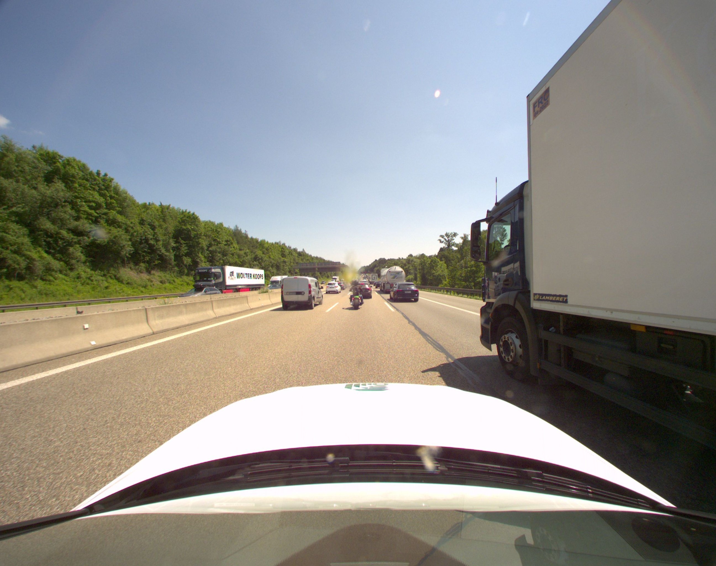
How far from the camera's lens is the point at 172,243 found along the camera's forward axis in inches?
1930

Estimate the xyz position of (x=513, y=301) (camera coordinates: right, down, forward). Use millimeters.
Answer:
(2228, 294, 3972)

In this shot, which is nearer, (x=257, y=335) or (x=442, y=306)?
(x=257, y=335)

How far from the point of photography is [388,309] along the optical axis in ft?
48.2

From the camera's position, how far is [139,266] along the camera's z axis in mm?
43541

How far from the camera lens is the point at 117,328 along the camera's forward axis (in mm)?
7168

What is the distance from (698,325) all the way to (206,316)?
1276 cm

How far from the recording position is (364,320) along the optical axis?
10.6 metres

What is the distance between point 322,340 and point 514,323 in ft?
15.0

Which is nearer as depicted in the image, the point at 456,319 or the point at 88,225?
the point at 456,319

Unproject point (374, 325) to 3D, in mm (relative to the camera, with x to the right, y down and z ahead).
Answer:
(400, 1532, 9422)

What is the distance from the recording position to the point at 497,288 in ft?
15.4

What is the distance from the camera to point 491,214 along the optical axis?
15.9ft

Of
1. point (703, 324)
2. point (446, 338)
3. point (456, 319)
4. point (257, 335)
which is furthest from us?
point (456, 319)

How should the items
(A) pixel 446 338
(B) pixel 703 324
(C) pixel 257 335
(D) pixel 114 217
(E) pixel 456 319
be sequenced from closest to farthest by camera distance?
(B) pixel 703 324 → (A) pixel 446 338 → (C) pixel 257 335 → (E) pixel 456 319 → (D) pixel 114 217

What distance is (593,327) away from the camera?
3.26m

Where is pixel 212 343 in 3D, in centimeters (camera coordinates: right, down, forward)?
(-386, 157, 687)

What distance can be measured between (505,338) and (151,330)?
956 cm

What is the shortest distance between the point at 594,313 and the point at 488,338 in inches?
104

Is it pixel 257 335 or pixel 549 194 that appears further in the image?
pixel 257 335

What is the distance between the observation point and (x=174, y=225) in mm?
52007

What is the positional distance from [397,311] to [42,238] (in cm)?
4123

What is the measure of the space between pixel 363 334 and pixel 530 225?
17.0 ft
